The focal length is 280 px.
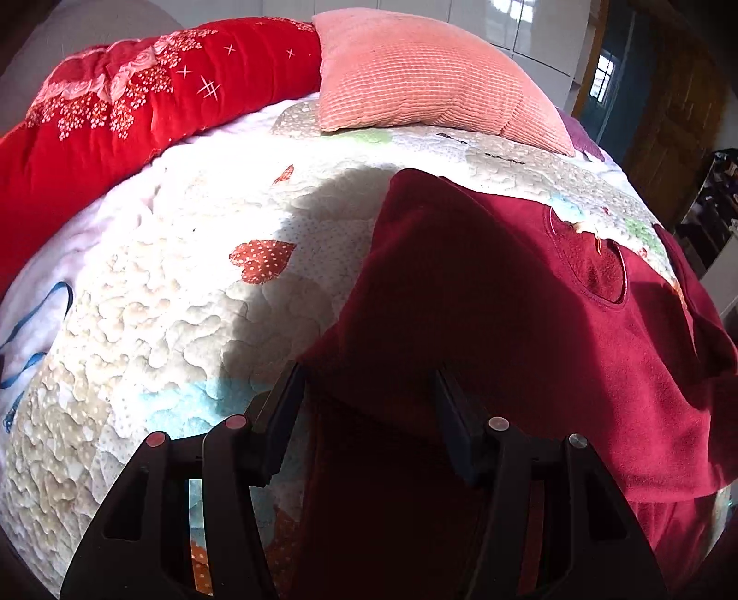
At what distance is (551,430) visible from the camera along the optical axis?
107 mm

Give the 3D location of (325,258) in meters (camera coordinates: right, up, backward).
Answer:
(-0.025, 0.029, -0.180)

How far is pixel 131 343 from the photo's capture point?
0.128 m

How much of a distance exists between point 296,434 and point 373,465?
3.7 centimetres

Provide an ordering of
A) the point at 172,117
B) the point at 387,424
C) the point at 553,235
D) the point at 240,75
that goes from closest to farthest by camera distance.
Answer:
the point at 387,424, the point at 553,235, the point at 172,117, the point at 240,75

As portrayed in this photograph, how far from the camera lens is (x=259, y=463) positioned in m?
0.065

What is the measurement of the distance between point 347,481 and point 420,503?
3.2 centimetres

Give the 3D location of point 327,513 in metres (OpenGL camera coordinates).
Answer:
(-0.015, -0.084, -0.090)

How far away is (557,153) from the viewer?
1.198 ft

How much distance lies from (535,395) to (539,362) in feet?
0.058

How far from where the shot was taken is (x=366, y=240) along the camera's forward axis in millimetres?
191

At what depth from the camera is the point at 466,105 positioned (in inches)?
11.33

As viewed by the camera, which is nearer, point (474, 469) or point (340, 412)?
point (474, 469)

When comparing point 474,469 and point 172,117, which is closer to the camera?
point 474,469

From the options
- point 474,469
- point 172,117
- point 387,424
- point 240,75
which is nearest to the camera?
point 474,469

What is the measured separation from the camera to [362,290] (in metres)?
0.129

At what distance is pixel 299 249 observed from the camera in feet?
0.601

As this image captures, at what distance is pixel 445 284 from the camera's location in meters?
0.132

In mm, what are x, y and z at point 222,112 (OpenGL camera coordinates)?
(-207, 276, -307)

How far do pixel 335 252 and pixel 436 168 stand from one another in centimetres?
15.4

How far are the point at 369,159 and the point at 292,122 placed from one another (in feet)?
0.484

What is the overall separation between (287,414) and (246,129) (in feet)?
1.367

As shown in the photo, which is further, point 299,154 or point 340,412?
point 299,154
